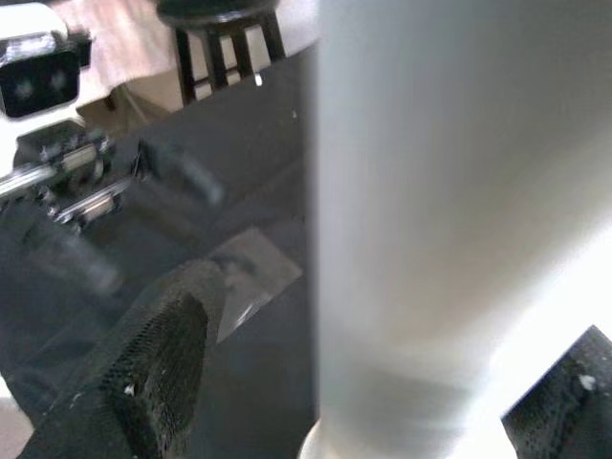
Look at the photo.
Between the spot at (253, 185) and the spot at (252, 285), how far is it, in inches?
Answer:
4.4
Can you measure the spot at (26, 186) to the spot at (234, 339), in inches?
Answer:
6.1
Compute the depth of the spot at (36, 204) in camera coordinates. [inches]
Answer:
8.3
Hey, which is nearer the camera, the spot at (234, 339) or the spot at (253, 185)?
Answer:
spot at (234, 339)
